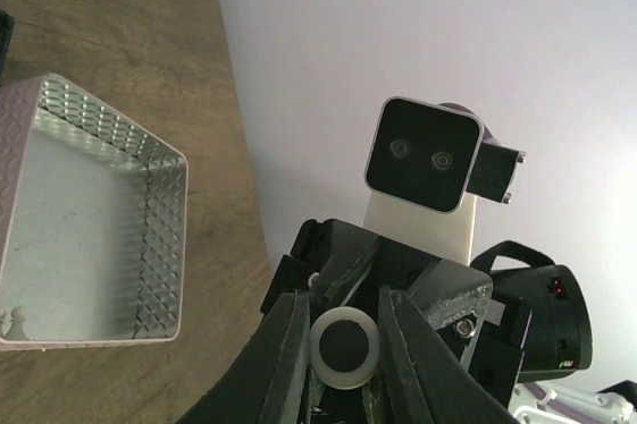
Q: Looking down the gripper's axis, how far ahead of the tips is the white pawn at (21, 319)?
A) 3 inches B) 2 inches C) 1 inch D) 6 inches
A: D) 6 inches
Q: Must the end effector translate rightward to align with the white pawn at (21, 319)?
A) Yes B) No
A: B) No
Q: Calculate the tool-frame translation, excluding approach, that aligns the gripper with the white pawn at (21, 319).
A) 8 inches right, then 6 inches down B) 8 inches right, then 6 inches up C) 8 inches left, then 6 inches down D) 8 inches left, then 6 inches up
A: C) 8 inches left, then 6 inches down
